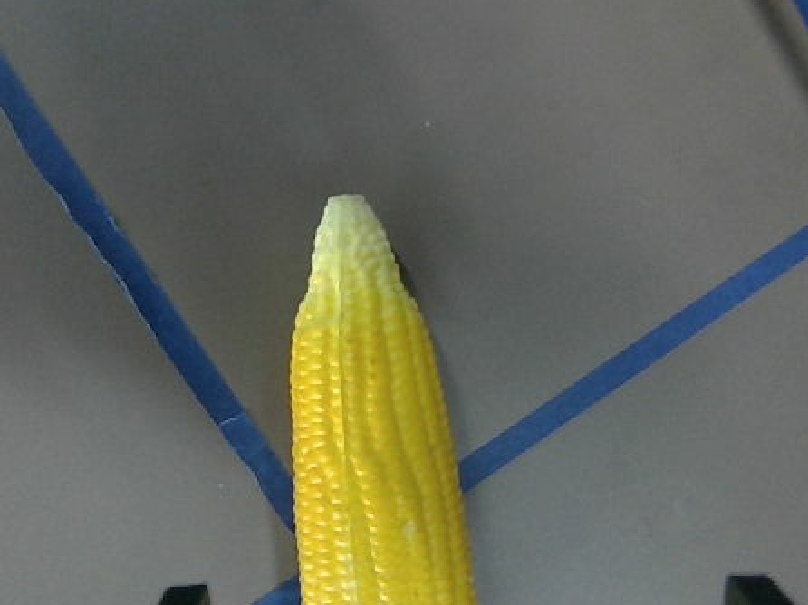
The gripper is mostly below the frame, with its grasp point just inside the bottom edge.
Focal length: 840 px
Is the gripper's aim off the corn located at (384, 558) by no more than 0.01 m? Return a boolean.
false
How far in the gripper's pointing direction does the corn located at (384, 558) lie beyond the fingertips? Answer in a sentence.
The corn located at (384, 558) lies ahead of the gripper tips, along the gripper axis, by 0.063 m.
